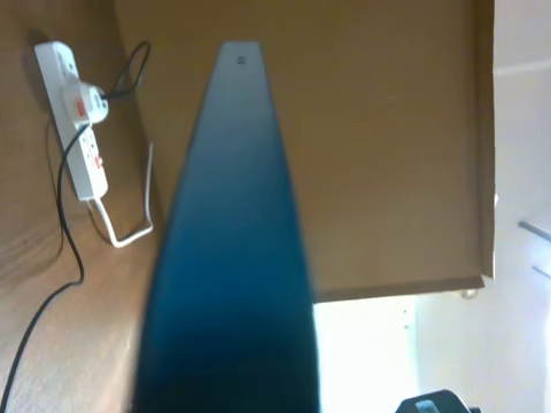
Q1. Can you see whether pixel (91,255) or pixel (54,230) is farther from the camera? Reply in plain English.
A1. Comparing pixel (54,230) and pixel (91,255), the more distant object is pixel (91,255).

Q2. What's the z-distance of pixel (380,113) from the camera? Reply in plain English.
A2. Relative to the camera, pixel (380,113) sits at a depth of 850 millimeters.

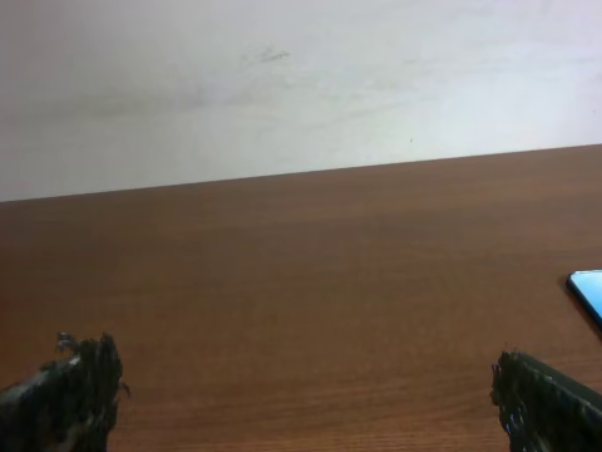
Q3. Can you see whether pixel (183,87) or pixel (572,360) is farther from the camera? Reply in plain English.
A3. Comparing pixel (572,360) and pixel (183,87), the more distant object is pixel (183,87).

Q4. What's the z-distance of pixel (572,177) from the camera? Reply in plain English.
A4. Relative to the camera, pixel (572,177) sits at a depth of 516 millimeters.

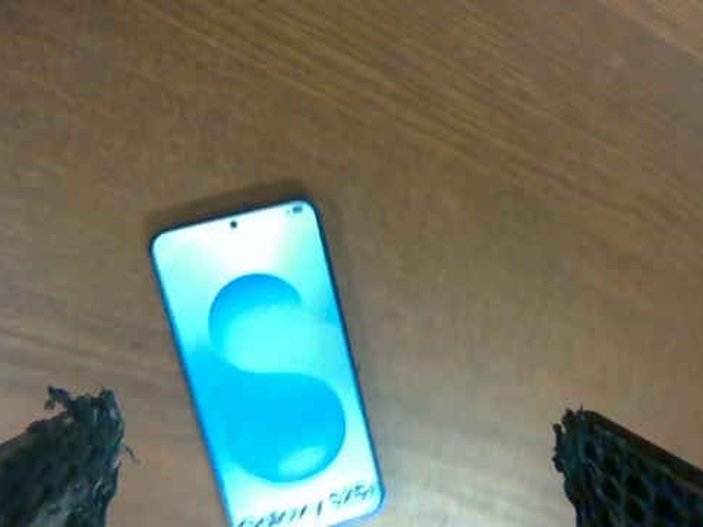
Q5. Can you see whether pixel (538,324) or pixel (16,387) is farther from the camera? Reply in plain English.
A5. Comparing pixel (16,387) and pixel (538,324), the more distant object is pixel (538,324).

Q6. What's the z-distance of pixel (185,422) from the camera? Reply in plain English.
A6. Relative to the camera, pixel (185,422) sits at a depth of 226 millimeters.

